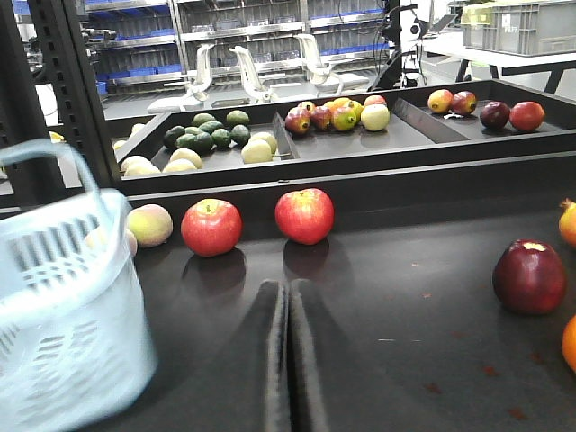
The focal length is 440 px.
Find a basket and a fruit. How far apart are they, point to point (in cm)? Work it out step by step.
Basket: pixel (78, 357), depth ≈ 39.7 cm
Fruit: pixel (528, 276), depth ≈ 49.4 cm
Offset in the image plane ≈ 45.4 cm
Depth offset = 49.4 - 39.7 = 9.7 cm
Straight-line distance = √(offset in the image plane² + depth offset²) = √(45.4² + 9.7²) = 46.4 cm
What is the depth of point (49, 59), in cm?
76.7
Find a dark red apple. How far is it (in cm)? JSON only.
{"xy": [526, 114], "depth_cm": 114.2}
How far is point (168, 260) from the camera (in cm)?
74.5
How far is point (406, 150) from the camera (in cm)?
91.8
